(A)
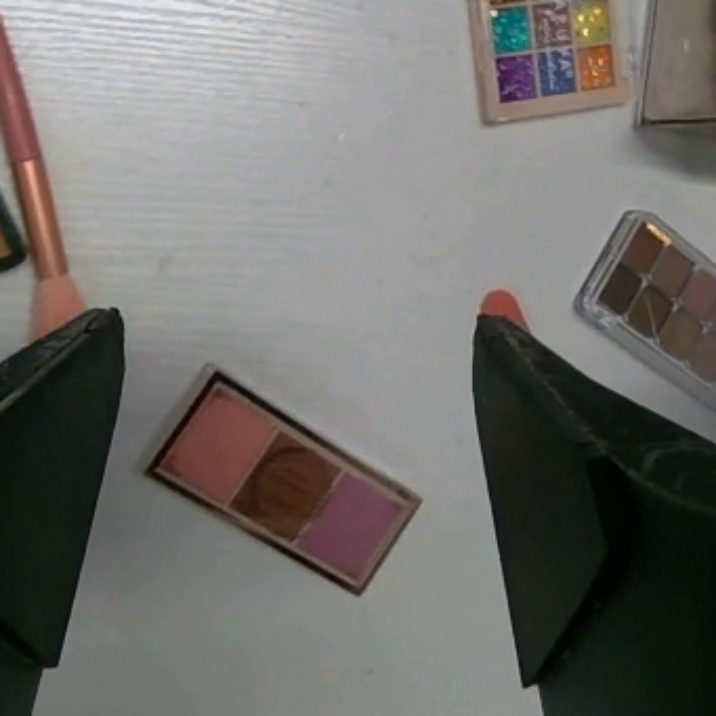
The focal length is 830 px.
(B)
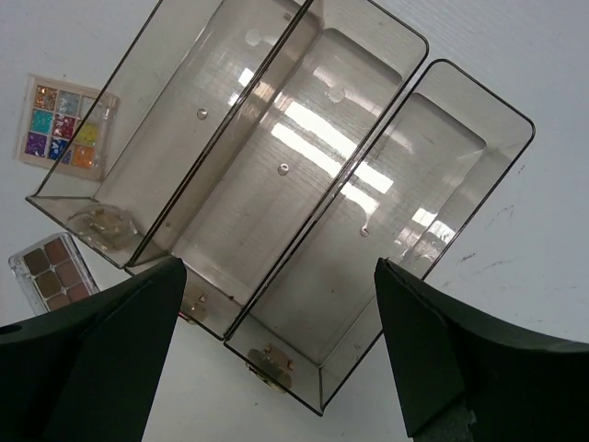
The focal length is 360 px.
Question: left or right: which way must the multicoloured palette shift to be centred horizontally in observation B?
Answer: right

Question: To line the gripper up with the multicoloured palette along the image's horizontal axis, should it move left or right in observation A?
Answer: right

